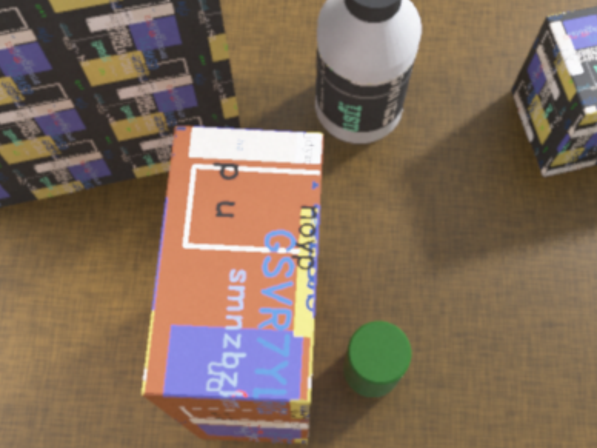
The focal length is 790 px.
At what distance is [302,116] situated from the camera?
0.50 meters

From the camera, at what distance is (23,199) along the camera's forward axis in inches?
18.88

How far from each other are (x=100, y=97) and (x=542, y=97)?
250 millimetres

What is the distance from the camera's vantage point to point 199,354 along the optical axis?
283 mm

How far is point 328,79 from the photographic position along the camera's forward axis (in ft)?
1.45

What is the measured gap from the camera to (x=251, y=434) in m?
0.40

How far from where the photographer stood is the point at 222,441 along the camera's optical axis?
0.43 metres

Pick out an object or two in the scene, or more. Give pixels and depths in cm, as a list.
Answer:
- box (237, 285): 29.1 cm

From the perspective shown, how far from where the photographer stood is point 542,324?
17.94 inches

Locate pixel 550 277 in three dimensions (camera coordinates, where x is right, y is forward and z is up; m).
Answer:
(0.150, 0.465, -0.032)

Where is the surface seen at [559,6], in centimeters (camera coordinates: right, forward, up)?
(17.8, 53.1, 14.7)

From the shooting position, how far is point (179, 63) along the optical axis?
0.39 metres
